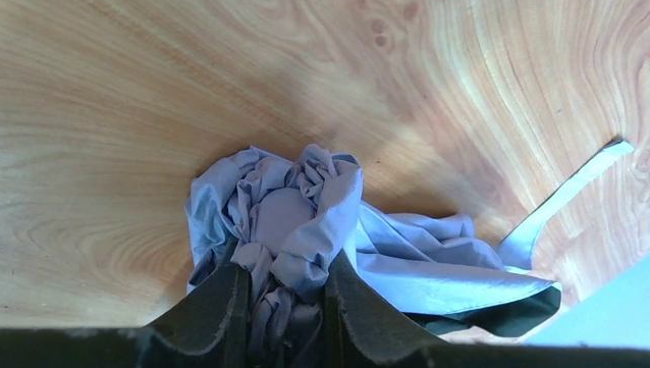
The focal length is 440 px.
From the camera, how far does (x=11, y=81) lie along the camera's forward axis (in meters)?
0.087

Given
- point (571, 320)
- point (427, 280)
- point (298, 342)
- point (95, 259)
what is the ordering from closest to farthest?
point (298, 342) → point (95, 259) → point (427, 280) → point (571, 320)

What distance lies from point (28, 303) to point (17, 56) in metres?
0.087

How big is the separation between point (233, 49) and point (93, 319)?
11.4 cm

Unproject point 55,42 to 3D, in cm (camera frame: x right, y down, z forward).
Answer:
(-5.6, -2.9, 8.6)

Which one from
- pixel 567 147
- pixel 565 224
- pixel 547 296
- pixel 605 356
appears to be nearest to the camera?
pixel 605 356

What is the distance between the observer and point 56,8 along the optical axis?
3.24 inches

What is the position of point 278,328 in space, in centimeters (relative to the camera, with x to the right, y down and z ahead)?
(-1.1, 3.5, 10.6)

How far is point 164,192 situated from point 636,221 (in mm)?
492

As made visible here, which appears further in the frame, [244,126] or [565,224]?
[565,224]

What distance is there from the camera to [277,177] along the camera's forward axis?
13.1 cm

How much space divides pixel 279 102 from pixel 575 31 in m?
0.123

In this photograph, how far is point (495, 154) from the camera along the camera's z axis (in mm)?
215

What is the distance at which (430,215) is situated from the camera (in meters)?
0.227

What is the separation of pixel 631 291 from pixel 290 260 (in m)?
0.744

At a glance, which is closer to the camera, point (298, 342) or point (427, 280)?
point (298, 342)

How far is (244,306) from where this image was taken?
0.273ft

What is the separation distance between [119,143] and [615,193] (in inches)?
14.59

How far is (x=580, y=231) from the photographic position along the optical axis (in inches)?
15.33

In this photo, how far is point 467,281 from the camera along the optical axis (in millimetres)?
178

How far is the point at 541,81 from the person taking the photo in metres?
0.188

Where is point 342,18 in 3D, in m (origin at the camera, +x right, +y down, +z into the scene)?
(0.004, -0.044, 0.118)
